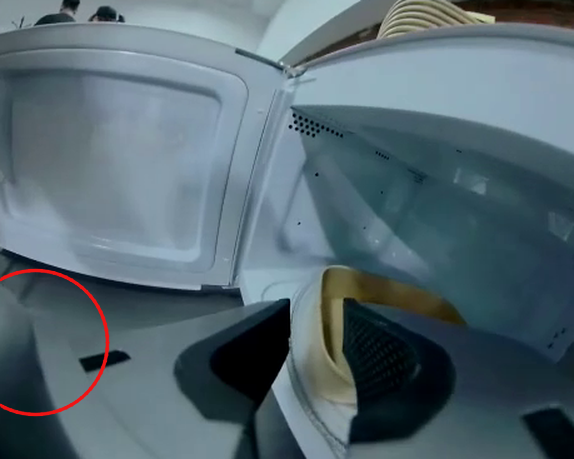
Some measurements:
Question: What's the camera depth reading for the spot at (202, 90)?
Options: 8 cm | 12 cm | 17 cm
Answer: 12 cm

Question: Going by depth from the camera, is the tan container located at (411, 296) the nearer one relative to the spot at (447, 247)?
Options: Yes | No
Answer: Yes

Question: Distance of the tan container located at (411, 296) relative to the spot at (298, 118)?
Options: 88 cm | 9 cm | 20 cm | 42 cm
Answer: 20 cm

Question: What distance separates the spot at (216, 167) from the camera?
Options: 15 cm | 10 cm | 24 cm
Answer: 15 cm

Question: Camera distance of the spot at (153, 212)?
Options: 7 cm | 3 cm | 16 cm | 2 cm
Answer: 16 cm

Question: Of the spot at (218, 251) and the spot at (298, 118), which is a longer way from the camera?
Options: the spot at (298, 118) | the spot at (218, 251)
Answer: the spot at (218, 251)

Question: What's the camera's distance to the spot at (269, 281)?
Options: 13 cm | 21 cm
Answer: 21 cm

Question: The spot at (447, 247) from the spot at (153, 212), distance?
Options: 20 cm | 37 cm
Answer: 37 cm

